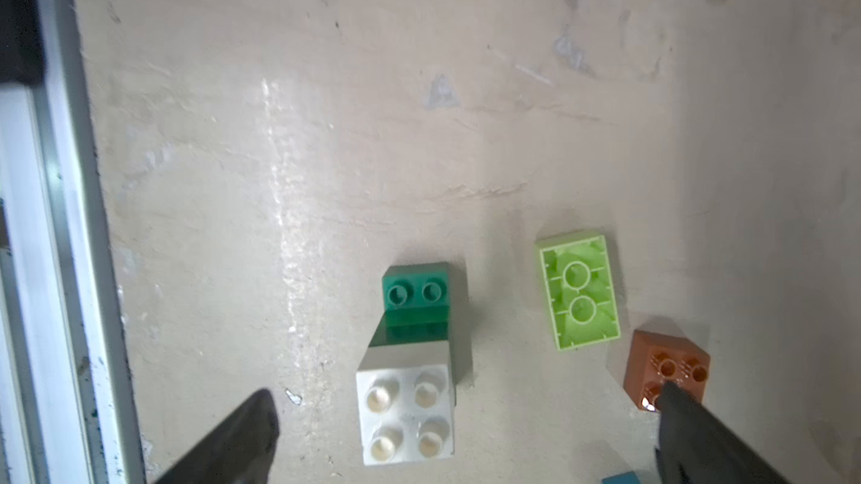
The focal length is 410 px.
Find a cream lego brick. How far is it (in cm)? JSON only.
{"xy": [406, 413], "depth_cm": 13.9}
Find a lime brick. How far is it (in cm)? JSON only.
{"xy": [581, 292], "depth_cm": 19.9}
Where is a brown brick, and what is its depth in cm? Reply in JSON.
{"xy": [665, 365], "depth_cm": 20.3}
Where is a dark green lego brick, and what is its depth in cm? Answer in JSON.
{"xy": [418, 296], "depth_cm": 19.5}
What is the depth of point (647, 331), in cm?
22.1
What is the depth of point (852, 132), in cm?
22.0
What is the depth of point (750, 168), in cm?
21.9
